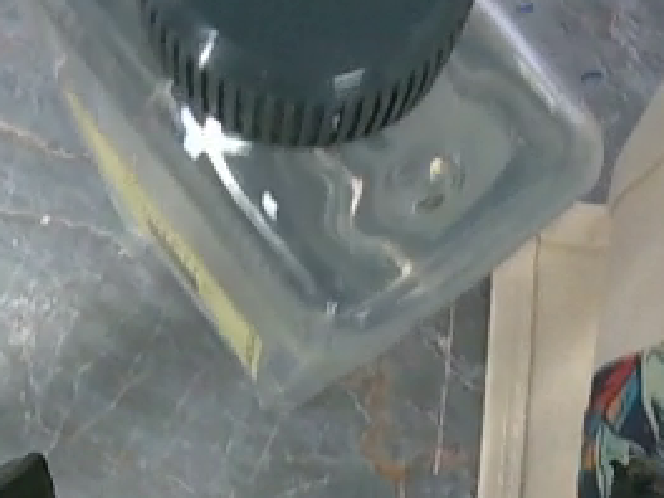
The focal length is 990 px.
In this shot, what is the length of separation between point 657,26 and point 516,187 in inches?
7.66

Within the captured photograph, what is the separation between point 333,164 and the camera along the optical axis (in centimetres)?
12.2

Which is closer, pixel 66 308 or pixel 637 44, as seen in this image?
pixel 66 308

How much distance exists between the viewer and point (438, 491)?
26.7cm

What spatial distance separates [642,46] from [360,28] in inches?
8.38

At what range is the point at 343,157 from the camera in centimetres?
12.2

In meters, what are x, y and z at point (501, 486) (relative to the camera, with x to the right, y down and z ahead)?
(0.047, 0.066, 0.266)

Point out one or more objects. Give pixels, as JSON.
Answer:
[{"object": "clear square bottle", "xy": [303, 177]}]

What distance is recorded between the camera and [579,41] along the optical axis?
0.297 meters

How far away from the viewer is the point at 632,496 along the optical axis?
0.135 metres

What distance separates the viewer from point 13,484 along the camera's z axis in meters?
0.128

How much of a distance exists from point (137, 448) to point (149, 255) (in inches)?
2.09

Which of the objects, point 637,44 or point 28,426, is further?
point 637,44

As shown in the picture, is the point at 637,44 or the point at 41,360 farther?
the point at 637,44

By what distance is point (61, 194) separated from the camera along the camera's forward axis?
10.75 inches

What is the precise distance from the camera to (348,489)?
265 mm

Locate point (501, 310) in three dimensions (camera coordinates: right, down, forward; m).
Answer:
(0.048, 0.018, 0.277)

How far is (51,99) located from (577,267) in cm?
15.3
